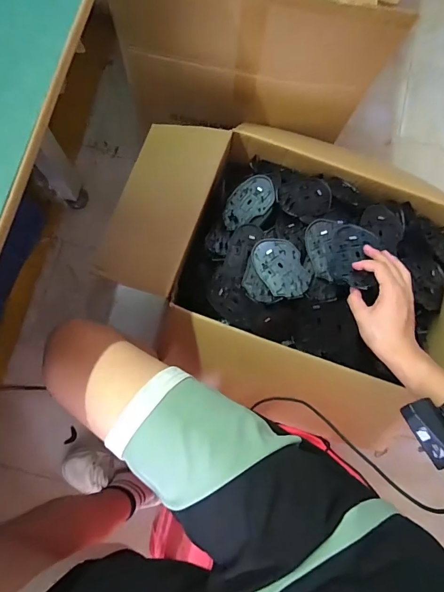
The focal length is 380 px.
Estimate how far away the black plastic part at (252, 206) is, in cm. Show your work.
Opposite edges: (222, 212), (275, 192)
True size ≈ 10.4 cm
Apparent size = sqrt((275 - 222)^2 + (212 - 192)^2) = 57 px
Distance = focal length * true size / apparent size = 380 * 10.4 / 57 = 69.3 cm
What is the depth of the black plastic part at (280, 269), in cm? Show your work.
Opposite edges: (280, 239), (280, 297)
True size ≈ 9.6 cm
Apparent size = 297 - 239 = 58 px
Distance = focal length * true size / apparent size = 380 * 9.6 / 58 = 62.9 cm
